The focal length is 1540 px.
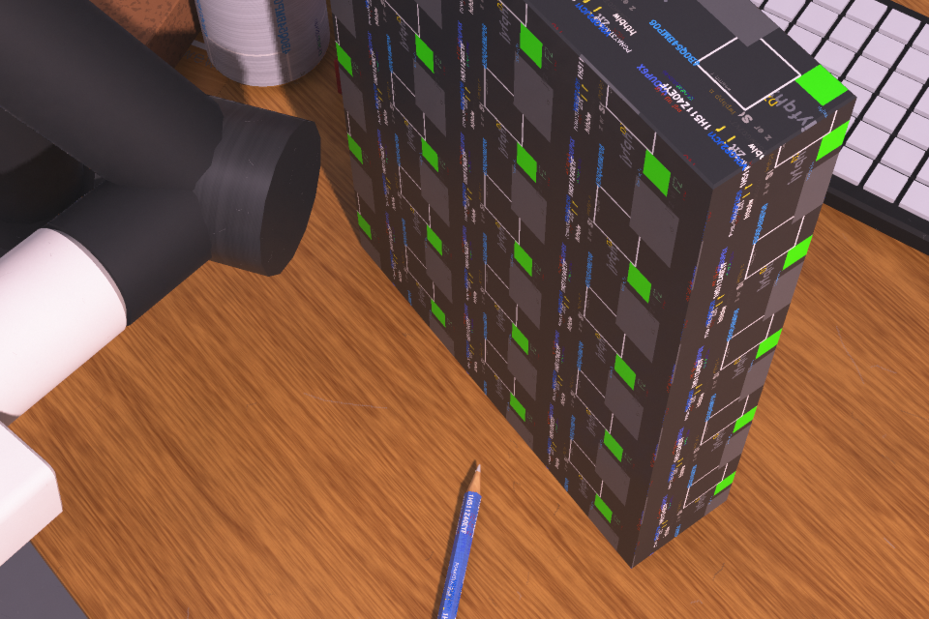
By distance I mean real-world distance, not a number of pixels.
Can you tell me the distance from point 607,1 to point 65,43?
0.208 m

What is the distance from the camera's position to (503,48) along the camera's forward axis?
19.41 inches

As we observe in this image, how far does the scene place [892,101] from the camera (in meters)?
0.781

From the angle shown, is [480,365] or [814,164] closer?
[814,164]

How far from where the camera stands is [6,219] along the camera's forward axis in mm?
721

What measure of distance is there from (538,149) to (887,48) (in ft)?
1.156

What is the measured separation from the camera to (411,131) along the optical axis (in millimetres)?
607

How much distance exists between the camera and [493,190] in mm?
567

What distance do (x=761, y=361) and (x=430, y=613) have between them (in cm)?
19.0

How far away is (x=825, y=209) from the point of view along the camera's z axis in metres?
0.765

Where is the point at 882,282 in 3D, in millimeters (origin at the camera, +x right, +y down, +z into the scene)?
(201, -13, 742)

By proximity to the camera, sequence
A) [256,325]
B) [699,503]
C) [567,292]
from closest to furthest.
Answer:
1. [567,292]
2. [699,503]
3. [256,325]

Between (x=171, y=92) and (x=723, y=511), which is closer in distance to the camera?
(x=171, y=92)

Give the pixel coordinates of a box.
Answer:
[596,221]

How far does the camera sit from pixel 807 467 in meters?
0.692

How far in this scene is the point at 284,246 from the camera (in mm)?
649

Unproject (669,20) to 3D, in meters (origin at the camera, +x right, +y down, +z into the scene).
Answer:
(0.061, -0.086, 0.457)

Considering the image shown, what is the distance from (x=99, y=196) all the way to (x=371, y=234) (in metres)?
0.158
